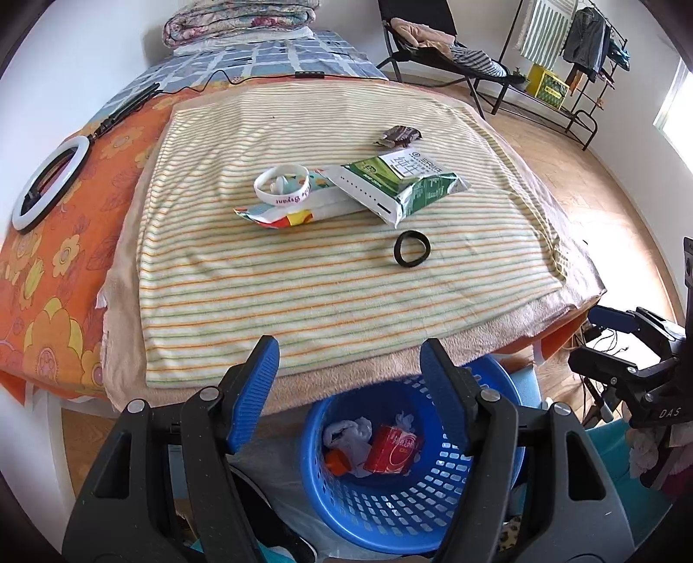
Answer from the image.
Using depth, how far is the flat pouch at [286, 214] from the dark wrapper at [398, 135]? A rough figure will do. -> approx. 8 in
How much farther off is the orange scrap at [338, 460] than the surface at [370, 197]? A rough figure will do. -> approx. 5 in
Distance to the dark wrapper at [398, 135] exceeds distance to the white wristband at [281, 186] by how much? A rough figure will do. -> approx. 3 in
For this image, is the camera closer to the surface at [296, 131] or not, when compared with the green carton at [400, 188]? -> no
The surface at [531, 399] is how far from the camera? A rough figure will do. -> approx. 19 in
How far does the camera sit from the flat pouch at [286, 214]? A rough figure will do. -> approx. 9 in
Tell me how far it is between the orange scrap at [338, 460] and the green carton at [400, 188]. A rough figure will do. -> approx. 15 in
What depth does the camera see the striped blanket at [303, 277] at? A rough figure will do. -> approx. 9 in
